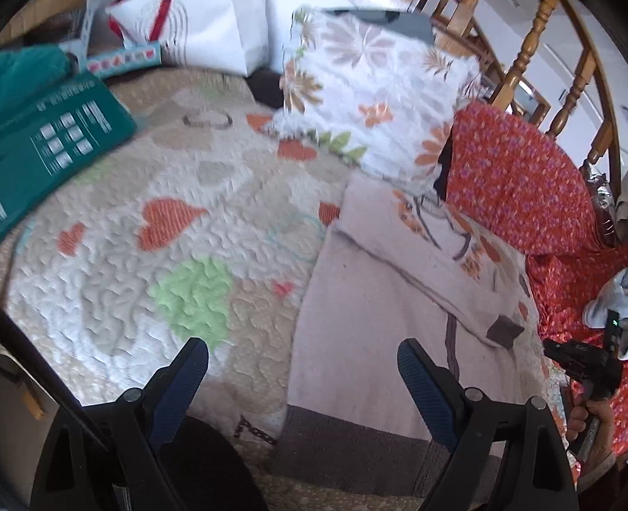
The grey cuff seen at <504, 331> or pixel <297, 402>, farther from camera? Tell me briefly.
It's the grey cuff seen at <504, 331>.
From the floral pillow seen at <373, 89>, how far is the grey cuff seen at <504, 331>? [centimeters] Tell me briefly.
They're about 55.0 centimeters apart.
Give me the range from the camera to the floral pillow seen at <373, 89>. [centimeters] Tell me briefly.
Somewhere near 47.4 centimeters.
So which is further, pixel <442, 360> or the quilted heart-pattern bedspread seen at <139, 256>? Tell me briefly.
Pixel <442, 360> is further away.
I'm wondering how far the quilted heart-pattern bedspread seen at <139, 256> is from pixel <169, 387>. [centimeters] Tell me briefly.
That's roughly 21.3 centimeters.
